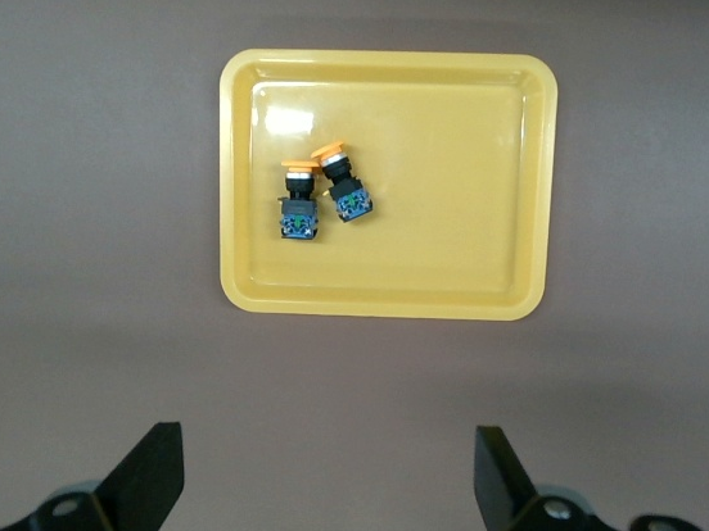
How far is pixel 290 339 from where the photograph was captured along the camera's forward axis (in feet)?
1.811

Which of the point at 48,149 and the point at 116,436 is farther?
the point at 116,436

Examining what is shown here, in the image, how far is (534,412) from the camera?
0.546 metres

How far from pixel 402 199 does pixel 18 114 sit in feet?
1.383

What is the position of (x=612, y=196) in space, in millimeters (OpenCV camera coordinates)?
(271, -72, 513)

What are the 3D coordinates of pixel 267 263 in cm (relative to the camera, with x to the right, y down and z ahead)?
(-9.4, -0.2, 54.4)

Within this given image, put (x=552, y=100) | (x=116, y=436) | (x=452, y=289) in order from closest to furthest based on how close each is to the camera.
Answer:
(x=552, y=100) < (x=452, y=289) < (x=116, y=436)

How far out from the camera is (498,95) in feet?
1.662

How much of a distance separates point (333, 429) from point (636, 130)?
1.500 feet

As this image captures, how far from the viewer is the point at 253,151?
0.528 m

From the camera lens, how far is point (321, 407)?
0.560 m

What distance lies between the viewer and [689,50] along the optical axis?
489 mm

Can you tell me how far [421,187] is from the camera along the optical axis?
1.720 ft

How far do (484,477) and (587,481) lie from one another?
20.08 inches

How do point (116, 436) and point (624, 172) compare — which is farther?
point (116, 436)

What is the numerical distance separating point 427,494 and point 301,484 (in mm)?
144

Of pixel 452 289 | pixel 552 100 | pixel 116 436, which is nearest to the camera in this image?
pixel 552 100

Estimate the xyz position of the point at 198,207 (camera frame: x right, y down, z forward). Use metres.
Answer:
(-0.168, -0.063, 0.539)

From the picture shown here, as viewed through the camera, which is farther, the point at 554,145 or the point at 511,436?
the point at 511,436

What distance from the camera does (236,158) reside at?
0.510m

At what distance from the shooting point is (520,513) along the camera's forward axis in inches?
4.25

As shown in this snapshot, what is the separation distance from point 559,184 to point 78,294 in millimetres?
537

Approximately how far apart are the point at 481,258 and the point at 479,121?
0.144 meters
